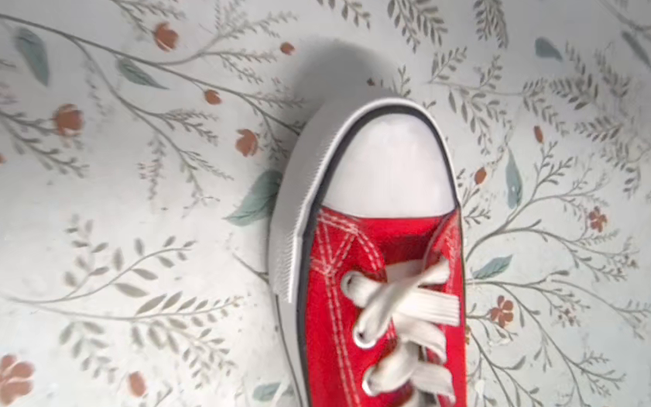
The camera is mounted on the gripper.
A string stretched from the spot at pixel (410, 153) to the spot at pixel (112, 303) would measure 13 cm.
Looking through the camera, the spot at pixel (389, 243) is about 21 cm away.
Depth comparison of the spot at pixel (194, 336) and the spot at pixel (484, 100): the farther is the spot at pixel (484, 100).
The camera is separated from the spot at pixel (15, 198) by 18 cm.
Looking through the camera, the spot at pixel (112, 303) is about 20 cm away.
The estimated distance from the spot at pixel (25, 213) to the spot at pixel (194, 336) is 8 cm.
